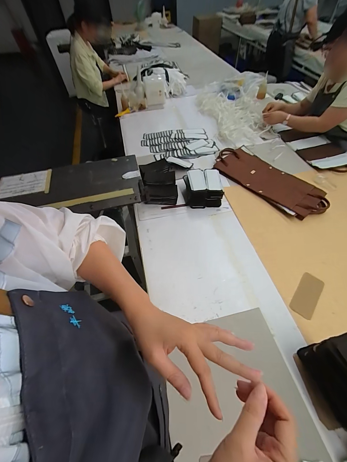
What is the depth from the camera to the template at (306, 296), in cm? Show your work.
Edges: (316, 277), (298, 314)
Physical span across the view ≈ 14.6 cm
Apparent span = √((316 - 298)² + (314 - 277)²) = 41 px
Focal length ≈ 200 px
Depth = focal length · physical span / apparent span = 200 · 14.6 / 41 = 71.2 cm
